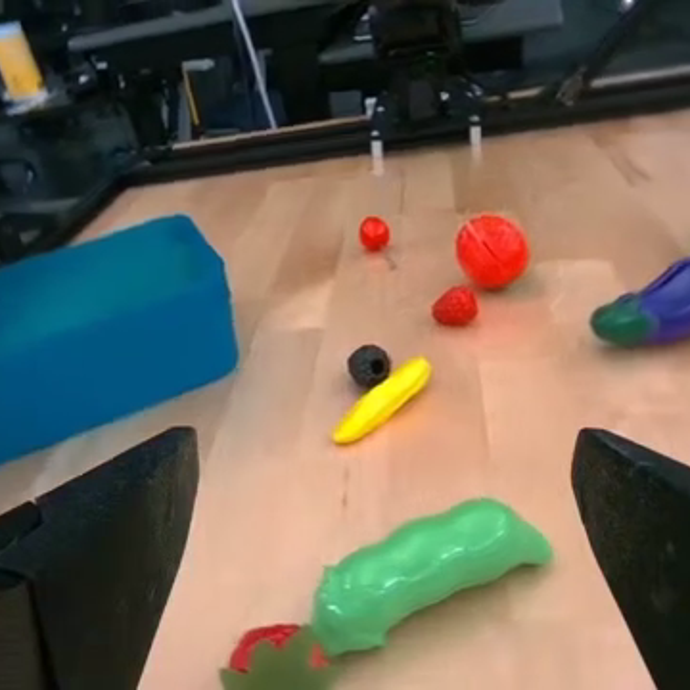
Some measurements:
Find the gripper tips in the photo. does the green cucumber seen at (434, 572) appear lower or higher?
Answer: lower
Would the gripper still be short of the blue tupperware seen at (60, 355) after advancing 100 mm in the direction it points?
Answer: yes
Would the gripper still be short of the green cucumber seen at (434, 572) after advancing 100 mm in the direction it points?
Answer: no
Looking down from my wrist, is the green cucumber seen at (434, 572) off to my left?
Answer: no
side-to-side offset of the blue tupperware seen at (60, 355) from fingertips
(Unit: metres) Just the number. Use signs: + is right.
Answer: -0.155
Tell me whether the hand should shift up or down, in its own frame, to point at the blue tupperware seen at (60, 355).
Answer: down
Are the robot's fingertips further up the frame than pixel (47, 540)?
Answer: yes
